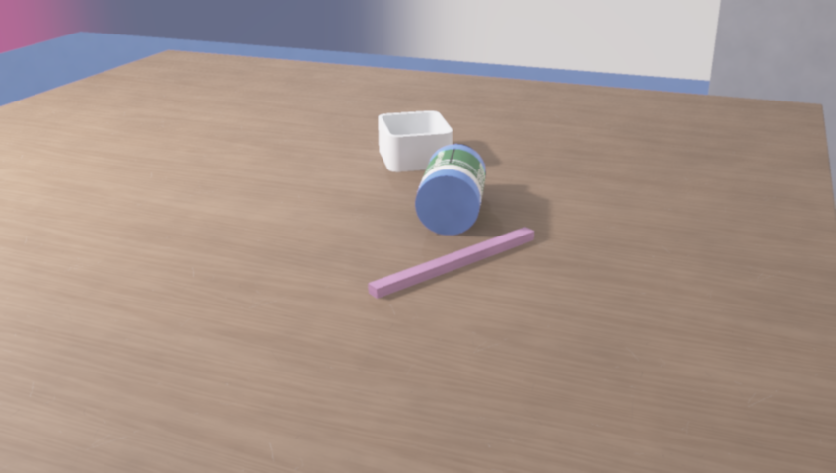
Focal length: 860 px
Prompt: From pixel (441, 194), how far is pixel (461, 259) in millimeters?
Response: 65

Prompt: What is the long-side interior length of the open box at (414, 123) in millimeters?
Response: 69

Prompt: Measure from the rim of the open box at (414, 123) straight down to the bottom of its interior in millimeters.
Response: 32

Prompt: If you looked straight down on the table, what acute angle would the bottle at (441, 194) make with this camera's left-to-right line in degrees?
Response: 82

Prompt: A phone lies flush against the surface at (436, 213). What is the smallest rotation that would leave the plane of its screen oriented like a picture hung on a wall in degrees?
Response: 0

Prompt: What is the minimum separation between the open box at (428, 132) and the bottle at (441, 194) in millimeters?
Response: 44

